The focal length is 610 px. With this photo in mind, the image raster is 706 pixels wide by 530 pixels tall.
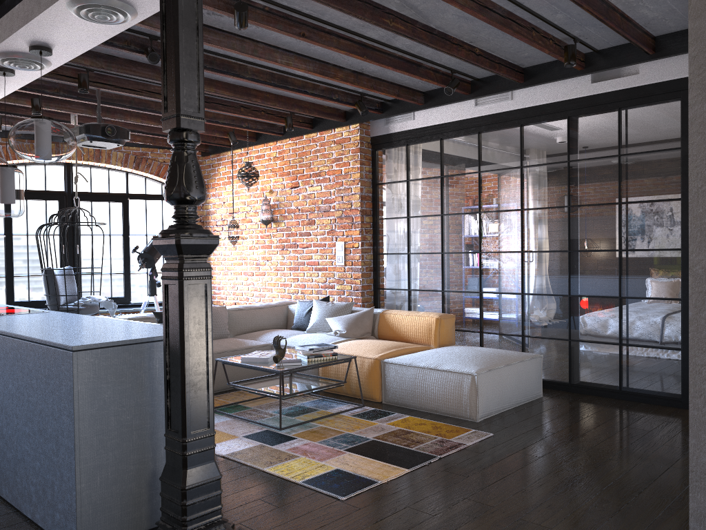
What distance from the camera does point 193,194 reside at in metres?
2.39

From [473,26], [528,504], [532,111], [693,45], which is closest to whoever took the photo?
[693,45]

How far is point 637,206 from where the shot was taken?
15.6ft

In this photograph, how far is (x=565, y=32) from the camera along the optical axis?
4.26 metres

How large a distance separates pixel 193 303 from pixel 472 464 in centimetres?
191

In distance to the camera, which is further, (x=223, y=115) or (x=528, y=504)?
(x=223, y=115)

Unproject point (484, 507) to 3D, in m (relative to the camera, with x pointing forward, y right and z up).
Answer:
(2.84, 0.61, -1.11)

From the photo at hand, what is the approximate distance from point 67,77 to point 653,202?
471 cm

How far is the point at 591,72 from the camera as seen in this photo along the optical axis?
4.73 metres

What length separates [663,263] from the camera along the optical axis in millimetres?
4646

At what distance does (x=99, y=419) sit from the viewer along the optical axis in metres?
2.47

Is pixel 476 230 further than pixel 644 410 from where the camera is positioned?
Yes

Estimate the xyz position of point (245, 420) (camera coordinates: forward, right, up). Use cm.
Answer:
(433, -76, -107)

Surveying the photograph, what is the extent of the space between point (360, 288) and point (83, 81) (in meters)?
3.25

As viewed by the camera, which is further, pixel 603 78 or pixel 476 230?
pixel 476 230

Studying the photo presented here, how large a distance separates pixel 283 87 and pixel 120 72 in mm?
1300

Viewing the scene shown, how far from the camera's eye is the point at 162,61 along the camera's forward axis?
243 cm

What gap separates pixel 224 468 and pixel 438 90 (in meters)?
3.91

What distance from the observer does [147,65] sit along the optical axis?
486 cm

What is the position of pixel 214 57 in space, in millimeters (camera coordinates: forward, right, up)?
(4711, -1071, 1627)

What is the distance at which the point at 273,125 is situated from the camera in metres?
7.12

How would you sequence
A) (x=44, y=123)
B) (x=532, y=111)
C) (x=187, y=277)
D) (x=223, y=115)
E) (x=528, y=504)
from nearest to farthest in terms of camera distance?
(x=187, y=277) → (x=528, y=504) → (x=44, y=123) → (x=532, y=111) → (x=223, y=115)

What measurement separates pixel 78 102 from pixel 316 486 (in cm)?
470
